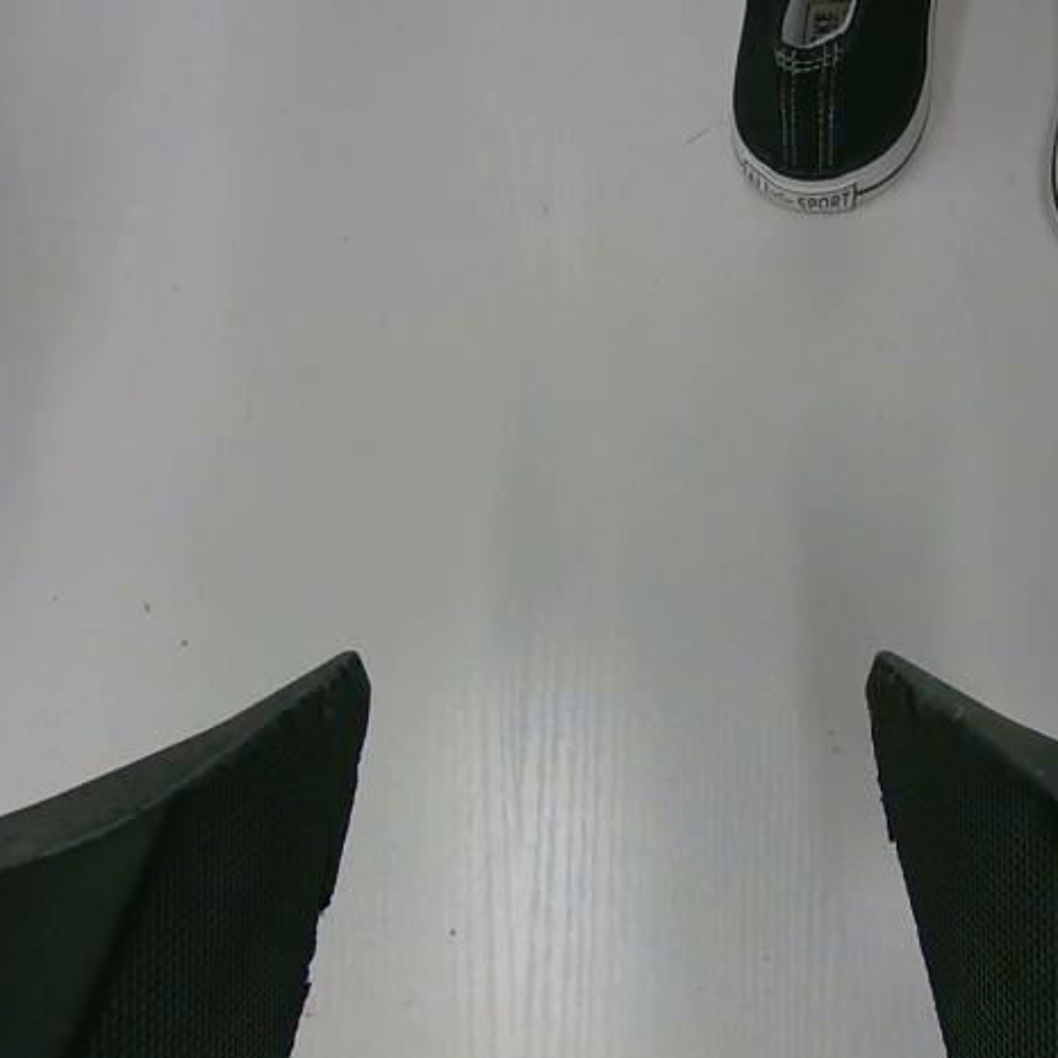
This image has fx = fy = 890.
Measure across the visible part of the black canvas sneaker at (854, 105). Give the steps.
Physical size ~ 6.2 cm
Endpoints: (736, 105), (927, 105)
Size in the image = 927 - 736 = 191 px
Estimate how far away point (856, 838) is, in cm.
26.9
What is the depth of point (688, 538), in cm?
29.8
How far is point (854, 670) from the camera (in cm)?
27.7
